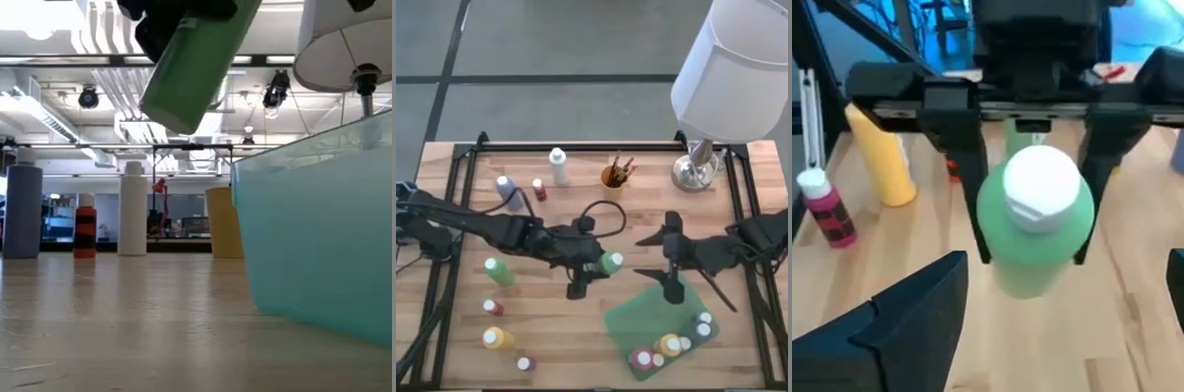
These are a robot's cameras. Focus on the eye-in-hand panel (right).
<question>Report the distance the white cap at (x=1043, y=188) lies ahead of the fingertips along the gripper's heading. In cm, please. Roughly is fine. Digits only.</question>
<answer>3</answer>
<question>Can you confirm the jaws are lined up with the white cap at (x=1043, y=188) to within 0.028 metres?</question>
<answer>yes</answer>
